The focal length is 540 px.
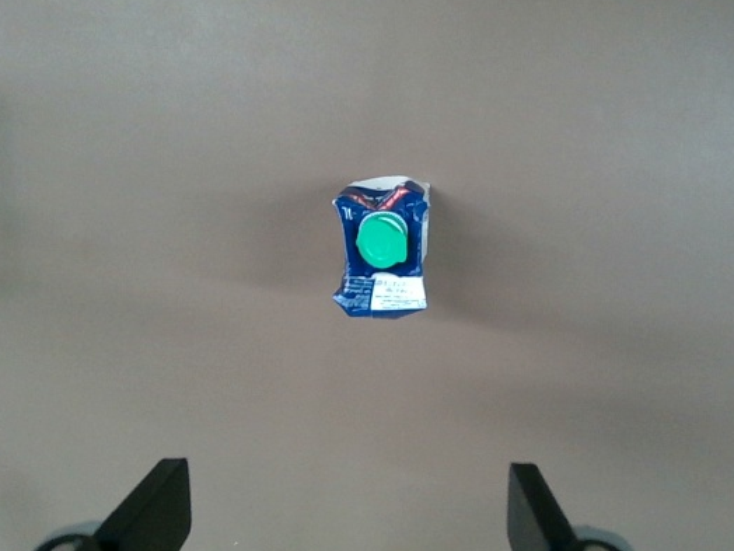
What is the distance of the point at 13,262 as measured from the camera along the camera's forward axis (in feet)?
1.890

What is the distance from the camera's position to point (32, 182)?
554 millimetres

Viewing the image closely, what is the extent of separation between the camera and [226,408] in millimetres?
589

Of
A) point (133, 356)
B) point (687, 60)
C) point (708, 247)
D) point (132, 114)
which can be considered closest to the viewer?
point (687, 60)

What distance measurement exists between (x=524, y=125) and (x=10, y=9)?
491 millimetres

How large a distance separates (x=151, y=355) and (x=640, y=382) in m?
0.507

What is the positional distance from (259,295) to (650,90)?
415 mm

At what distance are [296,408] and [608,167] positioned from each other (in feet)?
1.292

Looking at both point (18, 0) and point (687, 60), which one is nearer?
point (687, 60)

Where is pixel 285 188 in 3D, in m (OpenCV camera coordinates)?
(-0.079, -0.084, 0.527)

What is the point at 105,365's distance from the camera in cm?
59.2

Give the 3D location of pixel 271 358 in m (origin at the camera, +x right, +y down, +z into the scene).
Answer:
(-0.100, 0.086, 0.570)

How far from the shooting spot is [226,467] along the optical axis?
605 mm

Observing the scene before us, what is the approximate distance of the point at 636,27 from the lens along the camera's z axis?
0.462m

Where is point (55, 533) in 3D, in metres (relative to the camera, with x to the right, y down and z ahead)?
(-0.368, 0.305, 0.649)

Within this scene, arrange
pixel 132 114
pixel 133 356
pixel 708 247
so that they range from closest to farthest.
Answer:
pixel 708 247, pixel 132 114, pixel 133 356

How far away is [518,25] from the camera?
47.2 centimetres

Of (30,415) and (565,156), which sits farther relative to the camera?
(30,415)

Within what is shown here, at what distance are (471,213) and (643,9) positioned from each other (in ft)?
0.753

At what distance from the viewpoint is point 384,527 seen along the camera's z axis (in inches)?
23.67

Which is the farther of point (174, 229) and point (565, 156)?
point (174, 229)

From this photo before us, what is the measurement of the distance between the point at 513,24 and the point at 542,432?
39.8 centimetres

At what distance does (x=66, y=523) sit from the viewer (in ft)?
2.115
